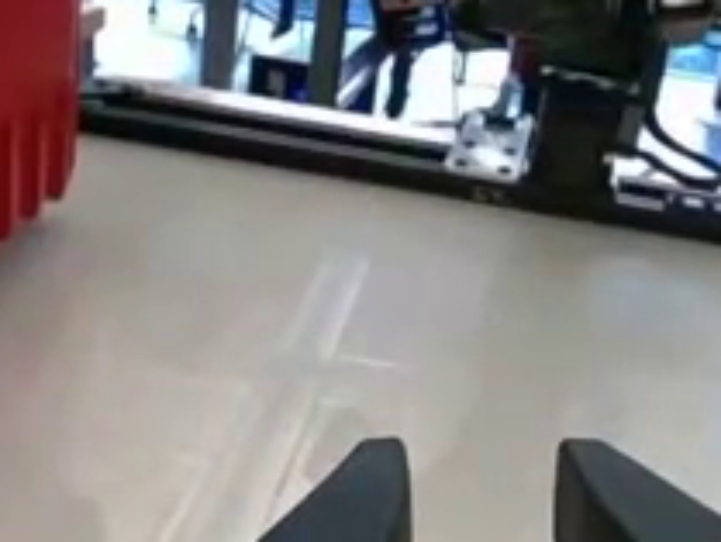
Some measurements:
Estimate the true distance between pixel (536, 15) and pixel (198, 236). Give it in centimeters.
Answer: ~23.1 centimeters.
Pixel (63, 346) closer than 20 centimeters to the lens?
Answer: No.
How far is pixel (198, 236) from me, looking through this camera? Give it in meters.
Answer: ~0.652 meters.
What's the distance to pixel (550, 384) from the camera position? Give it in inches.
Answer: ~20.9 inches.
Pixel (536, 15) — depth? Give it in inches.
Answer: ~21.8 inches.
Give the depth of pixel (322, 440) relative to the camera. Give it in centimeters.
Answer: ~45.8 centimeters.
